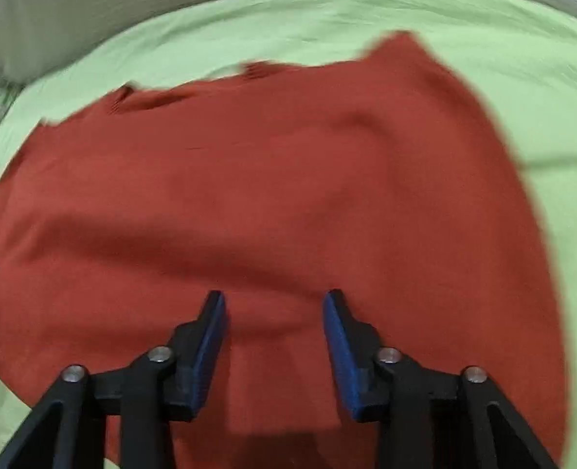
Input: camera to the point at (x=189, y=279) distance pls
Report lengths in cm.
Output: Estimated at 12.6 cm.
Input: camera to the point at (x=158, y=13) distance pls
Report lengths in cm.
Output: Estimated at 26.8 cm.
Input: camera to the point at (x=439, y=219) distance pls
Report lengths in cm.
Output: Estimated at 11.9 cm.
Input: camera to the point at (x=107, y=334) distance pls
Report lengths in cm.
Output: Estimated at 11.5 cm.
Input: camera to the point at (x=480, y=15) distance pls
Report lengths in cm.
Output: Estimated at 18.8 cm.
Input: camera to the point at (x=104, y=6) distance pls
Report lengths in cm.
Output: Estimated at 24.8 cm.
